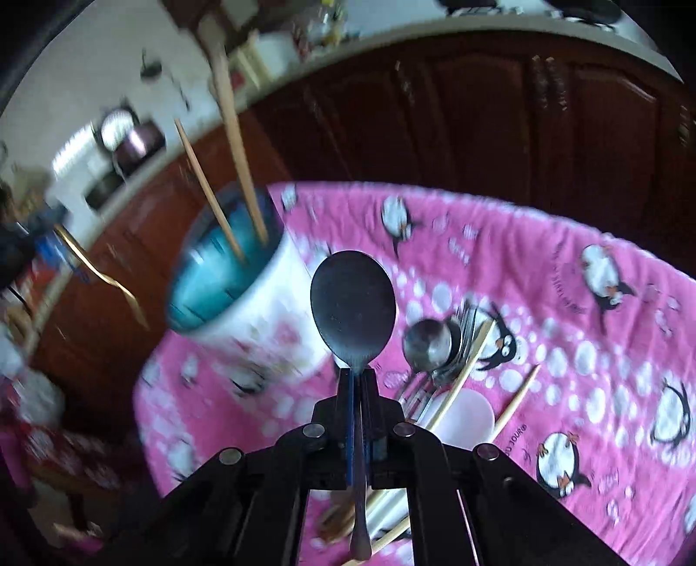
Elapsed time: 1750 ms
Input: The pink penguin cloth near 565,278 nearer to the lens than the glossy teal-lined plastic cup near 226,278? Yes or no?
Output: Yes
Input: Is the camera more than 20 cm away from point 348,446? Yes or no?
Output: No
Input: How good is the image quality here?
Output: The picture is somewhat soft and blurry, especially toward the edges.
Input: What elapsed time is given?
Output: 1750 ms
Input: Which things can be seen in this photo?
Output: A gripper, spoons and other utensils, a container with sticks in it, a patterned cloth and wooden cupboards are in view.
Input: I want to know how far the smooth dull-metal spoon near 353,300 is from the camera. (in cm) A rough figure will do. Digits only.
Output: 11
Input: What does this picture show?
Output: A black gripper holds a dark spoon upright over a pink penguin-print cloth with utensils and a container on it, in what looks like a kitchen.
